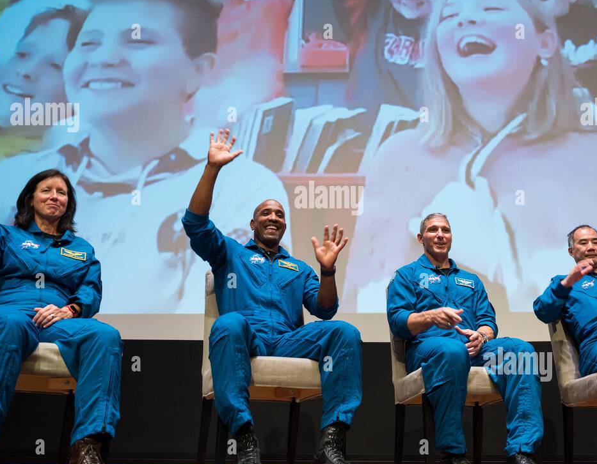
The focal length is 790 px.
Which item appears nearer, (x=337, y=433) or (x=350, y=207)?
(x=337, y=433)

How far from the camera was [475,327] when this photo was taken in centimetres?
344

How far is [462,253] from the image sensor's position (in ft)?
13.9

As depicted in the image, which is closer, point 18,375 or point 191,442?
point 18,375

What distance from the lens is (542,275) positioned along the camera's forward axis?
4.18m

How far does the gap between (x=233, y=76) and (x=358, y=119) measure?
0.75 metres

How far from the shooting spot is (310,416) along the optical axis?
4060 mm

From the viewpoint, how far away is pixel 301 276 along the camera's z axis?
339cm

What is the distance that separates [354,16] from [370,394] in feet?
6.93

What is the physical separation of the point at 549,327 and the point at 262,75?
2068 mm

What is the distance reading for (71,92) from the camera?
14.5 ft

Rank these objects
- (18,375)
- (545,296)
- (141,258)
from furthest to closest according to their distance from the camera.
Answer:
(141,258), (545,296), (18,375)

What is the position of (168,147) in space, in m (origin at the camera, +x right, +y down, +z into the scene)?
(-0.72, -0.47, 4.39)

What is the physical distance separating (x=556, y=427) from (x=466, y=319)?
1.10m

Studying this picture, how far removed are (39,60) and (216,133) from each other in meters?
1.09

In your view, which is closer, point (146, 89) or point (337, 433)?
point (337, 433)

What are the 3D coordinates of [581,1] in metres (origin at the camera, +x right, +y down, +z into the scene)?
(1.63, -1.33, 4.47)

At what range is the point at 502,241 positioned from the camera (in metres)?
4.23

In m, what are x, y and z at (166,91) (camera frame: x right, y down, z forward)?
(-0.74, -0.78, 4.43)

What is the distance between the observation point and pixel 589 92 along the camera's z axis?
14.3 feet

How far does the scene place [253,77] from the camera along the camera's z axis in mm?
4431

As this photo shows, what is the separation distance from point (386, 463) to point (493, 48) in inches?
92.8

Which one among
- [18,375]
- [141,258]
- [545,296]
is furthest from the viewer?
[141,258]
